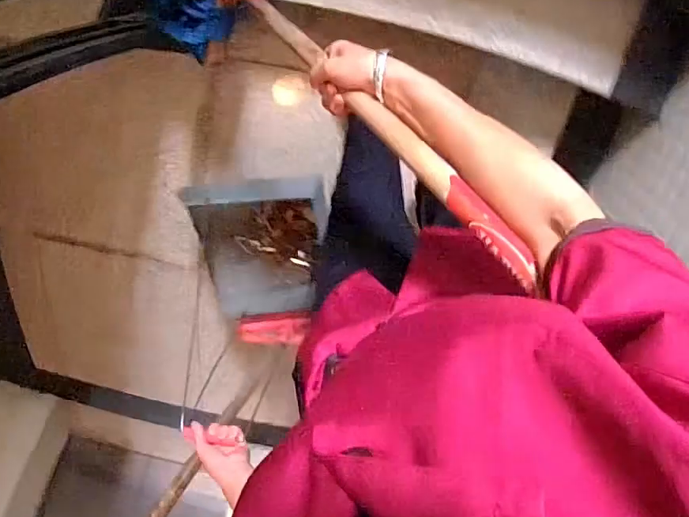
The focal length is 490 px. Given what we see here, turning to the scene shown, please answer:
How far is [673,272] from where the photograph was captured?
0.224 m

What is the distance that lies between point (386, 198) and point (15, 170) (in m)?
1.366

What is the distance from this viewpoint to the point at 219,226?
46.58 inches

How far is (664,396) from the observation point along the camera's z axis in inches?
5.21

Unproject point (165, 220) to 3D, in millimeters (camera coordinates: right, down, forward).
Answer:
(-524, -114, 1344)

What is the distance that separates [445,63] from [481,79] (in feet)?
0.313

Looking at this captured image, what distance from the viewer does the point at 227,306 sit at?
1337 millimetres

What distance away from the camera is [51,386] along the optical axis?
184.3 cm

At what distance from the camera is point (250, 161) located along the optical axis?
1.261m

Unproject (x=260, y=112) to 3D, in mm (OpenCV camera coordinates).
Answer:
(-223, -371, 1192)

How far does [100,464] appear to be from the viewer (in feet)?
5.520

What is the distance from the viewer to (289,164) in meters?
1.258

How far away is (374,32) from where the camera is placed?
3.524ft

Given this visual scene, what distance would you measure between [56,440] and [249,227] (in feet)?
4.815

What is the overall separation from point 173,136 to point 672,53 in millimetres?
1231

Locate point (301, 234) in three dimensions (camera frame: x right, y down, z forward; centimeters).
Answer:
(-10.2, -5.7, 113.8)
